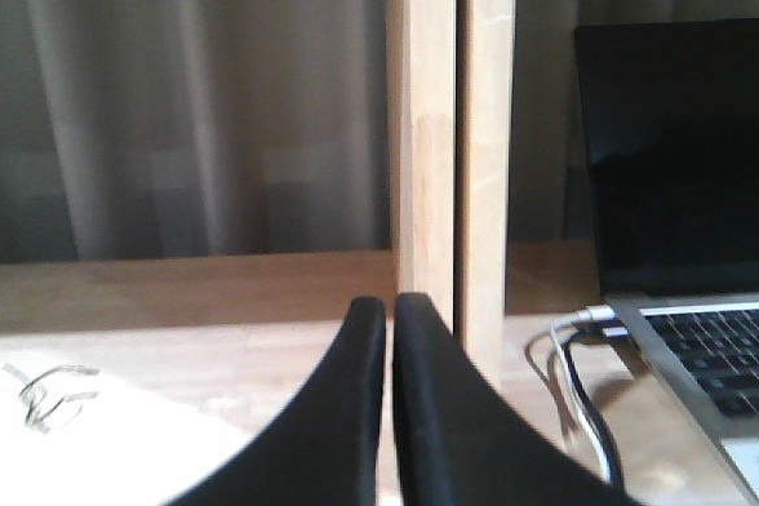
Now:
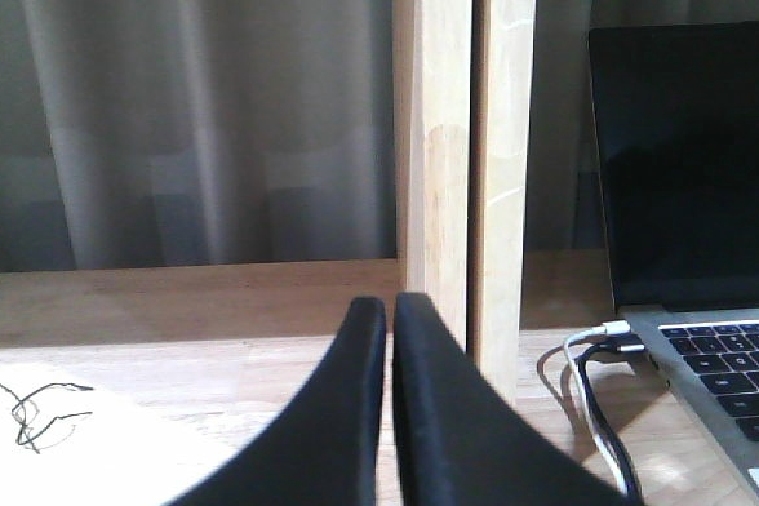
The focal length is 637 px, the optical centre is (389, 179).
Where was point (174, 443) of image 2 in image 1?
[177, 422]
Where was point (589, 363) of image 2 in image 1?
[573, 345]
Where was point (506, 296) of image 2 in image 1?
[490, 275]
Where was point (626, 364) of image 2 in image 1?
[609, 347]
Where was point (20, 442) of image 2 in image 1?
[27, 423]
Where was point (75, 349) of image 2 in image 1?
[80, 335]
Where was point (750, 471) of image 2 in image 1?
[725, 446]
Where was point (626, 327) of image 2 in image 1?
[610, 312]
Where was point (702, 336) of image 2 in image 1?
[684, 321]
